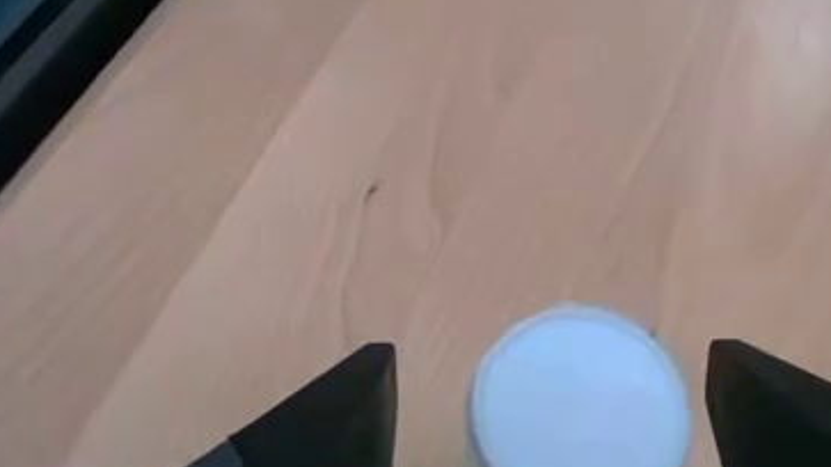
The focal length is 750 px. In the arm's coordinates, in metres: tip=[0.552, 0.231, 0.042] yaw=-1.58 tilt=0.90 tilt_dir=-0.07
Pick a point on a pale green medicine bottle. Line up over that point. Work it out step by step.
Pale green medicine bottle: at (566, 442)
Spot straight below the gripper: (567, 378)
Error right in the picture ≈ -0.004 m
Error up in the picture ≈ -0.015 m
Picture right, in the arm's axes = (cos(yaw), sin(yaw)) = (cos(-1.58), sin(-1.58)) = (-0.009, -1.000)
Picture up, in the arm's axes = (-sin(yaw), cos(yaw)) = (1.000, -0.009)
Move = error right · picture right + error up · picture up = -0.004 · (-0.009, -1.000) + (-0.015) · (1.000, -0.009) = (-0.015, 0.004) m
Target = tip + move = (0.552, 0.231) + (-0.015, 0.004) = (0.537, 0.235) m
Distance to move = √((-0.015)² + 0.004²) = 0.016 m
Lined up to begin with (within 0.02 m)? 0.016 < 0.02, so yes
